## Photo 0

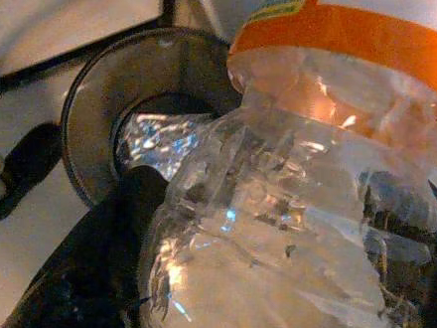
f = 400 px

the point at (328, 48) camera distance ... 0.066 m
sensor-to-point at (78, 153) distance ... 0.487 m
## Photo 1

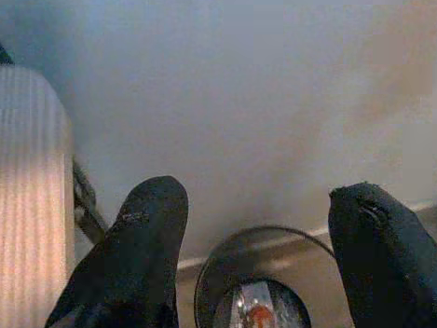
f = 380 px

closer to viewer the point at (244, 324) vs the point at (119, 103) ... the point at (119, 103)
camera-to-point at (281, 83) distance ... 0.390 m
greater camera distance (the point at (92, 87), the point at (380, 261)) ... the point at (92, 87)
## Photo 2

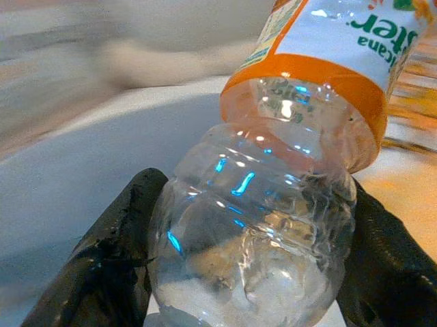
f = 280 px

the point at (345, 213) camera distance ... 0.070 m
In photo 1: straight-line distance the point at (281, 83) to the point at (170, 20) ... 0.143 m
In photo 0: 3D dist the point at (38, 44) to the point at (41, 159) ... 0.179 m
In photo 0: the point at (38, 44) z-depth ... 0.627 m
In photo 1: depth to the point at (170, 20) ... 0.294 m
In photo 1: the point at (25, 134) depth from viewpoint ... 0.201 m
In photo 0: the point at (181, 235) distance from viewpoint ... 0.074 m
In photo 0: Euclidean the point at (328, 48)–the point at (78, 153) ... 0.461 m
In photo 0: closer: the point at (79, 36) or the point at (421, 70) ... the point at (421, 70)
